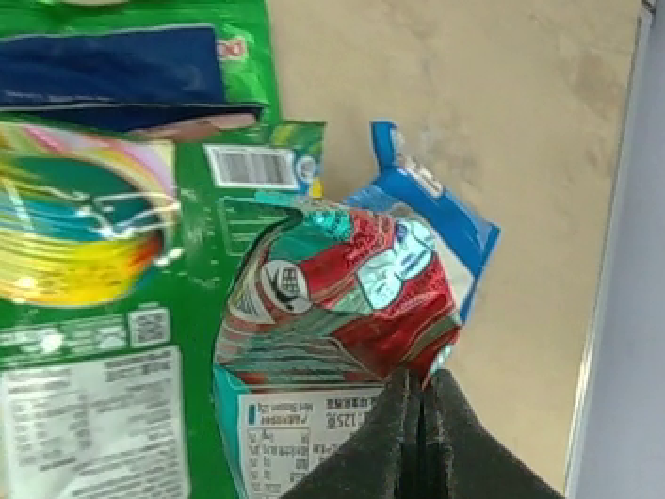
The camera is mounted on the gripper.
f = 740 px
<question>Compute the depth of the green-white packet at 95,338 in camera coordinates. I need it in cm. Leave out the unit.</question>
<answer>24.5</answer>
<question>Depth estimate for the surface at 185,260, please. I need it in cm. Leave out the unit.</question>
<answer>25.9</answer>
<question>Distance of the surface at 262,279 from camera < 30 cm? Reply YES or NO.</question>
<answer>YES</answer>
<question>From where the camera stands, is the surface at 321,8 or the teal-red-white packet at 341,319 closer?</question>
<answer>teal-red-white packet at 341,319</answer>
<question>I need the depth offset of the surface at 360,93 relative to the surface at 236,354, please. I need it in cm. Leave out the unit.</question>
<answer>23.9</answer>
<question>Is the surface at 551,432 less than 20 cm out from the lens? Reply YES or NO.</question>
<answer>NO</answer>
<question>the depth at the surface at 179,430? I need it in cm. Leave out the unit.</question>
<answer>26.4</answer>
<question>What is the direct line distance between the teal-red-white packet at 341,319 and the green-white packet at 95,338? I need it in cm. Leave out the unit.</question>
<answer>12.5</answer>
